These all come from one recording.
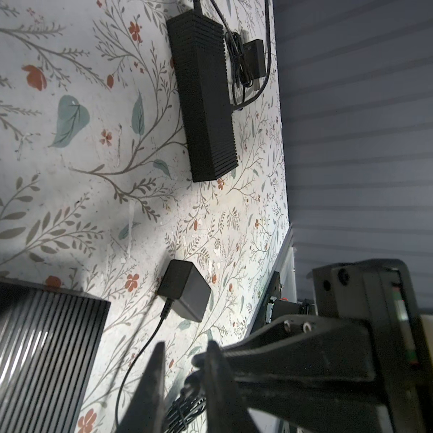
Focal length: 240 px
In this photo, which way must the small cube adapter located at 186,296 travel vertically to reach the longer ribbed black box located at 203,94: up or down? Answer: Up
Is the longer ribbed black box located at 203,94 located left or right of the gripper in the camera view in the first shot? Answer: Right
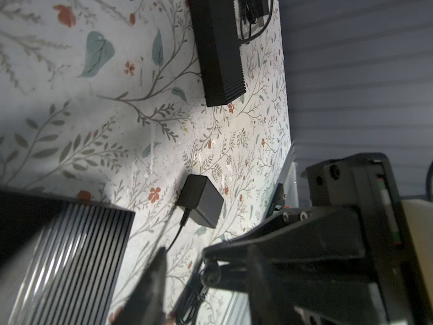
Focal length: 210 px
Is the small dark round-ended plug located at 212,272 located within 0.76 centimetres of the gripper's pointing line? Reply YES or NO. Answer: NO
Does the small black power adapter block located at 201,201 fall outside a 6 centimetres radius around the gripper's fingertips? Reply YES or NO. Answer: YES
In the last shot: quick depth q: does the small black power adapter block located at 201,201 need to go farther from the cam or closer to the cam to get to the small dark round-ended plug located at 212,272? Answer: Closer
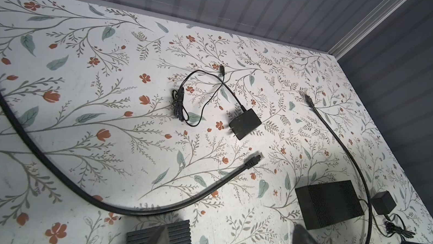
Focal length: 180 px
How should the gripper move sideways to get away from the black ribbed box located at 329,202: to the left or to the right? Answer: Left
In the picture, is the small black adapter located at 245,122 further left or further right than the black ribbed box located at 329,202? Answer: Left
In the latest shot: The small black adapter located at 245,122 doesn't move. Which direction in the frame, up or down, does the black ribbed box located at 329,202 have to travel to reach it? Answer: Up
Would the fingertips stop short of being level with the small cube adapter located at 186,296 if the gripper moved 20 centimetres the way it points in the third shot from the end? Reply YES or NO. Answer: NO
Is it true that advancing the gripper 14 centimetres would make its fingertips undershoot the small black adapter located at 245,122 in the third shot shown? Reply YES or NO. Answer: YES
